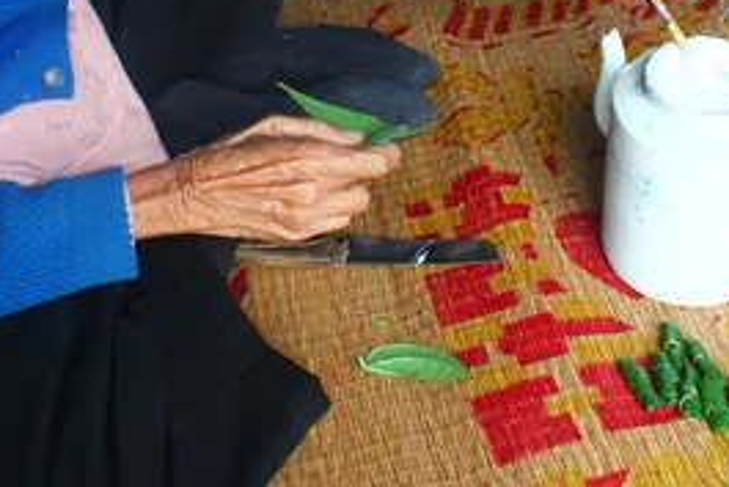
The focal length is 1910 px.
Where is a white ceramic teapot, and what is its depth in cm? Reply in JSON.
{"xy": [694, 166], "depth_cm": 111.8}
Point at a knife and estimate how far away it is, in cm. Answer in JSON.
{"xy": [370, 251], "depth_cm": 126.3}
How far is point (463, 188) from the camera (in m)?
1.326
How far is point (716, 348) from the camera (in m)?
1.199
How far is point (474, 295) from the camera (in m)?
1.243
